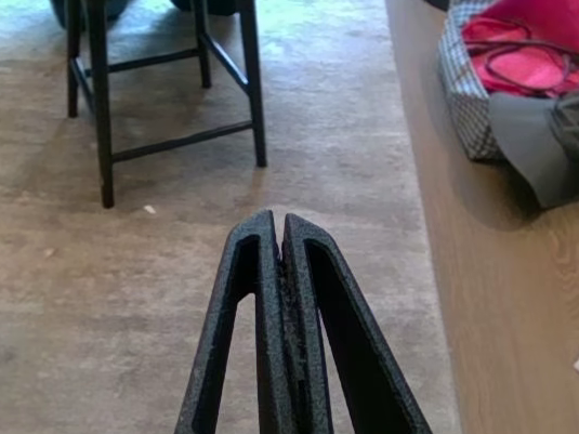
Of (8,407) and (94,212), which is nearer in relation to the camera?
(8,407)

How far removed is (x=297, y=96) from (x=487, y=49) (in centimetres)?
51.7

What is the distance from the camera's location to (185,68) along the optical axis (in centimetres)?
206.0

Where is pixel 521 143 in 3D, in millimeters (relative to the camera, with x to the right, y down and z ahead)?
(505, -159, 1617)

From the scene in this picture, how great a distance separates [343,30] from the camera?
2.25 metres

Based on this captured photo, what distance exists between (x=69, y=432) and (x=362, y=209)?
2.788 ft

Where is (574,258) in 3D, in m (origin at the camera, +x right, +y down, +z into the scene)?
(0.634, 0.097, 1.634)

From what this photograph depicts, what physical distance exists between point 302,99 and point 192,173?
0.43 metres

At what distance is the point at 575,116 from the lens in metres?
1.62

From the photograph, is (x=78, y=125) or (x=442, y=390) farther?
(x=78, y=125)

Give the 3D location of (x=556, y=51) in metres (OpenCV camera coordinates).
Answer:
(0.676, -0.419, 1.898)

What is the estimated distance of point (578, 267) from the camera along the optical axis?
161.3 cm

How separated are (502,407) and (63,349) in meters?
0.86

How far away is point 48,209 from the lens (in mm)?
1616

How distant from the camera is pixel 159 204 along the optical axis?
1655 millimetres

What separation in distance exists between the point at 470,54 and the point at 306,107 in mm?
451

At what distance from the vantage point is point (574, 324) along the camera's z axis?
1.50 m

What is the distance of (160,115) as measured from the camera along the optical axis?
1.90 m

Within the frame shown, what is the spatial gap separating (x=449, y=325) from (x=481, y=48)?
2.777 feet

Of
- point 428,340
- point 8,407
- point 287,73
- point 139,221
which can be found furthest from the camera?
point 287,73

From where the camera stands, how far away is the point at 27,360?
131.3 centimetres

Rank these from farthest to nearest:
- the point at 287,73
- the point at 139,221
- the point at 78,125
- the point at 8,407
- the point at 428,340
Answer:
1. the point at 287,73
2. the point at 78,125
3. the point at 139,221
4. the point at 428,340
5. the point at 8,407

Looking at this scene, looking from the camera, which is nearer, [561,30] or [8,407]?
[8,407]
